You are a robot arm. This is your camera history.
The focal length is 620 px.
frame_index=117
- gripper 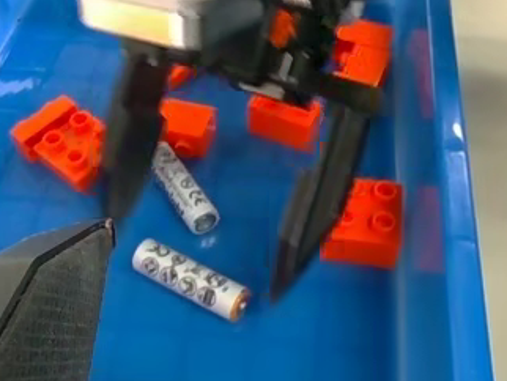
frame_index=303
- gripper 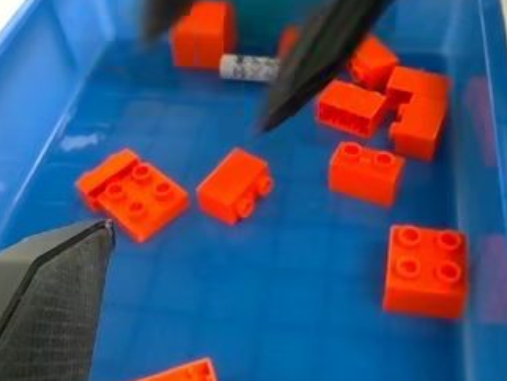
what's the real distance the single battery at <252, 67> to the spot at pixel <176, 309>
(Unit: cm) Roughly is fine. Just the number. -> 14
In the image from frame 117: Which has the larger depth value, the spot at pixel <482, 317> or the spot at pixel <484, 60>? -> spot at pixel <484, 60>
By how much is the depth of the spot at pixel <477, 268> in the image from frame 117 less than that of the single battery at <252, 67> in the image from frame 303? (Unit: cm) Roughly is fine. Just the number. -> 15
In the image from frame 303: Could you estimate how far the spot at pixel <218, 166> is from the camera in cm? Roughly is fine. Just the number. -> 30
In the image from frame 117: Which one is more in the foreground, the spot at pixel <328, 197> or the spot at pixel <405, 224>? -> spot at pixel <328, 197>
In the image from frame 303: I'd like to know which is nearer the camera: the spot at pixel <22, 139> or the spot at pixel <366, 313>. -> spot at pixel <366, 313>
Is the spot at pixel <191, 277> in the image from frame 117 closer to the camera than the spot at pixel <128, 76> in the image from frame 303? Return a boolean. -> True
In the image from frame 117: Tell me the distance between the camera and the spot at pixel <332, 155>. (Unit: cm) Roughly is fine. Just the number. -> 20
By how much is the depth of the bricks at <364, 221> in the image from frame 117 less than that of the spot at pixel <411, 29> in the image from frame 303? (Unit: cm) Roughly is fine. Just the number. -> 10
